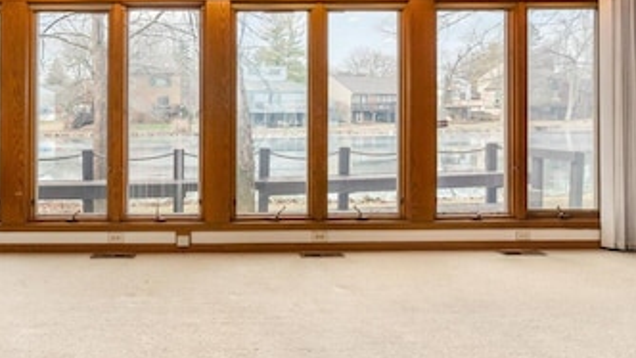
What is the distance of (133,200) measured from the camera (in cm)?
529

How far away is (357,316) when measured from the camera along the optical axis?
3.77 metres

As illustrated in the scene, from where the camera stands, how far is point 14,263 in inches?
182

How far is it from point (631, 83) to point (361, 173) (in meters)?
2.50

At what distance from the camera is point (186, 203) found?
17.7 feet

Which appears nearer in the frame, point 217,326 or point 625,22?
point 217,326

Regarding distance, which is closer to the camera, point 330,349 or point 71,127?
point 330,349

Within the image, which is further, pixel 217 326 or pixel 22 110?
pixel 22 110

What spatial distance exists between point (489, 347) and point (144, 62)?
3.67m

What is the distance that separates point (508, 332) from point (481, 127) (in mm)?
2630

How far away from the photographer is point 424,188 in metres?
5.67

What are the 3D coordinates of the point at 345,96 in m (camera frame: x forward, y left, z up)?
(5.56, -0.24, 0.79)

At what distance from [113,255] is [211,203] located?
100 centimetres

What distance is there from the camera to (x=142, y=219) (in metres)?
5.24

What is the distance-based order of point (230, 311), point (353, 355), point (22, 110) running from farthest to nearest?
1. point (22, 110)
2. point (230, 311)
3. point (353, 355)

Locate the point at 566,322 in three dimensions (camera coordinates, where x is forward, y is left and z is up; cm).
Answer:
(387, -144, -84)

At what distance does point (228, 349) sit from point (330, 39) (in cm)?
329

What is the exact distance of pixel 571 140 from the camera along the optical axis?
19.6ft

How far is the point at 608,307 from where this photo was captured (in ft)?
13.9

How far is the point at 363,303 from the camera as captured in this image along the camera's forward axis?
13.3ft

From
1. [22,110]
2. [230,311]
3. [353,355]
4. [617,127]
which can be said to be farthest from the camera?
[617,127]

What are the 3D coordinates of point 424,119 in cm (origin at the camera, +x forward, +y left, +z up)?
(560, -95, 57)

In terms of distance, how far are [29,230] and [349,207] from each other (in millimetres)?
3012
